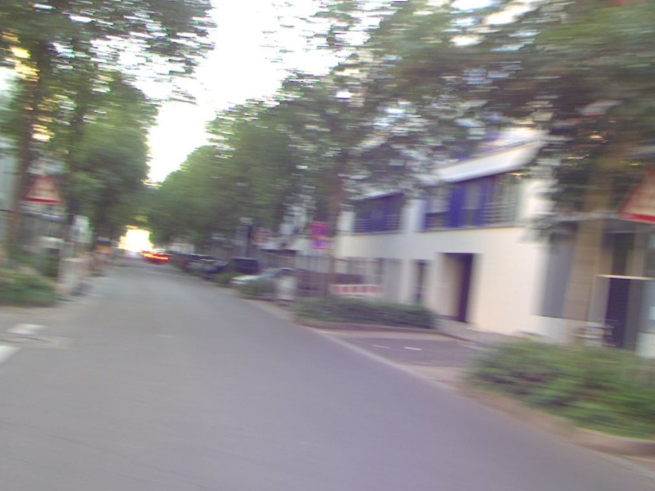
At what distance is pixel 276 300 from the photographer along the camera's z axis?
1095 inches

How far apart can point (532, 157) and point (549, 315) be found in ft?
35.9

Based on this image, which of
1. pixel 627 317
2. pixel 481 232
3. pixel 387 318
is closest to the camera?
pixel 627 317

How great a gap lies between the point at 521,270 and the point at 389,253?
445 inches

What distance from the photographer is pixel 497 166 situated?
73.1 feet

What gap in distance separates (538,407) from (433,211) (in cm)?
1917

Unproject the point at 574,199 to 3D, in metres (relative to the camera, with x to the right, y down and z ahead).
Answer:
(3.73, -0.66, 9.41)

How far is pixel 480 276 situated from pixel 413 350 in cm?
821

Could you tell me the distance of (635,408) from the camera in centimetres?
713

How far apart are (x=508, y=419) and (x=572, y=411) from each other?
913 millimetres

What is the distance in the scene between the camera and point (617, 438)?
6.96 m

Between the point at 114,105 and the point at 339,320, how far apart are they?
439 inches

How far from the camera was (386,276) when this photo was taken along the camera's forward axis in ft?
101

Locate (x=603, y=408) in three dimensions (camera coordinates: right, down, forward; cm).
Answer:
(348, 196, 768)

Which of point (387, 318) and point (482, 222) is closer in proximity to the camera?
point (387, 318)

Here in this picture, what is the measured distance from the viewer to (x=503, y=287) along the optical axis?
20.9 metres

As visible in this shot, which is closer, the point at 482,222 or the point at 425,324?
the point at 425,324

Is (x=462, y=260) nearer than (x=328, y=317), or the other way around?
(x=328, y=317)

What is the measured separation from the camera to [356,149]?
19.8 meters

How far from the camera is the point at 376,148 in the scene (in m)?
19.3

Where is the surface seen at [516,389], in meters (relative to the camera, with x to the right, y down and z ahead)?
(2.62, 1.91, 8.57)

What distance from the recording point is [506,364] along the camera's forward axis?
8778 mm

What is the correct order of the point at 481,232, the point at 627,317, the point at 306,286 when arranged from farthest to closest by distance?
1. the point at 306,286
2. the point at 481,232
3. the point at 627,317
